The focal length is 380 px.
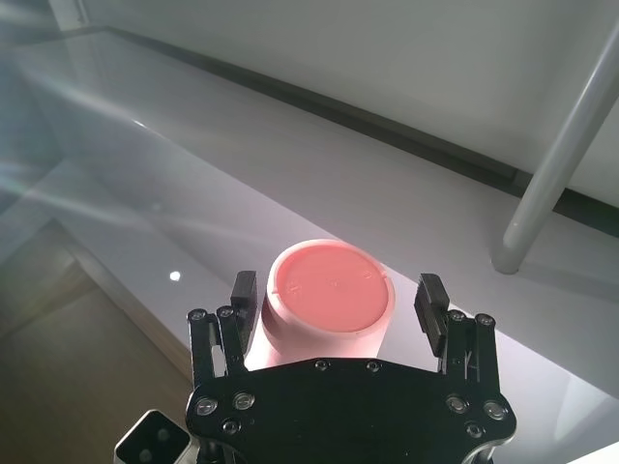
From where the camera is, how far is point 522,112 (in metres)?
0.723

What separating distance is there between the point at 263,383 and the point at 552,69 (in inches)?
30.20

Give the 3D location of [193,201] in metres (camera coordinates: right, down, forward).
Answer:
(-0.336, -0.099, 1.087)

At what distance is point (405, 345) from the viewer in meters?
0.765

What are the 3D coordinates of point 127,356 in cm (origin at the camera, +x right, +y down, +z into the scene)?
(-59.9, 39.0, 122.9)

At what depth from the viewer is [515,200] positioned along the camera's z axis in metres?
0.826

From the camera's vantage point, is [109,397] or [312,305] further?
[109,397]

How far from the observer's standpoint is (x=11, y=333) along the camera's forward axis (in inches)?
50.97

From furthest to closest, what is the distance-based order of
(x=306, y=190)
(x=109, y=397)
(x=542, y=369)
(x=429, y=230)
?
1. (x=109, y=397)
2. (x=306, y=190)
3. (x=429, y=230)
4. (x=542, y=369)

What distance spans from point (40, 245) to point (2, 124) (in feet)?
1.639

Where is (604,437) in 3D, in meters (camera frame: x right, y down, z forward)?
(0.440, 0.302, 0.568)

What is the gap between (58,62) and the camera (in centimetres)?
137.1

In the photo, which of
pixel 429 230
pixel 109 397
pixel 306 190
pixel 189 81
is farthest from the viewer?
pixel 189 81

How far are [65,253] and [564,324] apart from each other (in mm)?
1680

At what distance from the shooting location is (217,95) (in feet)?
3.852

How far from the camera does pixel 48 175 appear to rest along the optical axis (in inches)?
70.41

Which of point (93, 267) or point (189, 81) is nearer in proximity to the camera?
point (189, 81)

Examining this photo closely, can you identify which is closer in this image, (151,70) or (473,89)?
(473,89)

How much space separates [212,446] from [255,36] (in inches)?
45.67

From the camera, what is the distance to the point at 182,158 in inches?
38.75

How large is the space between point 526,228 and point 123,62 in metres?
1.425

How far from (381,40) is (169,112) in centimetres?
62.1

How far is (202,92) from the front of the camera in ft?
3.888
